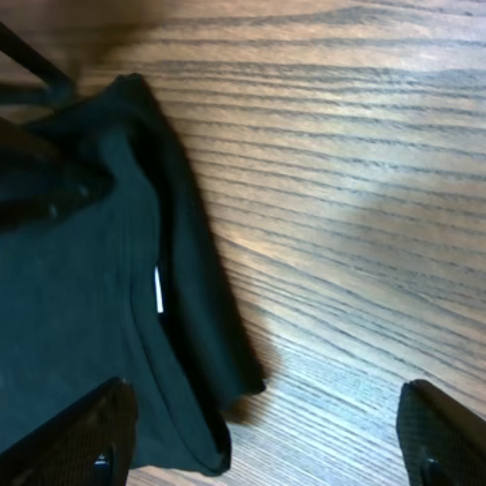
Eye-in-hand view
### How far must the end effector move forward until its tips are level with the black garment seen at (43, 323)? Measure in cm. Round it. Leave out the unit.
17

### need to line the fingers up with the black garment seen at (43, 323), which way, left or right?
left

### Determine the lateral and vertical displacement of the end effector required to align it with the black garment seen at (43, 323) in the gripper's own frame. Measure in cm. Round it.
15 left; 10 down

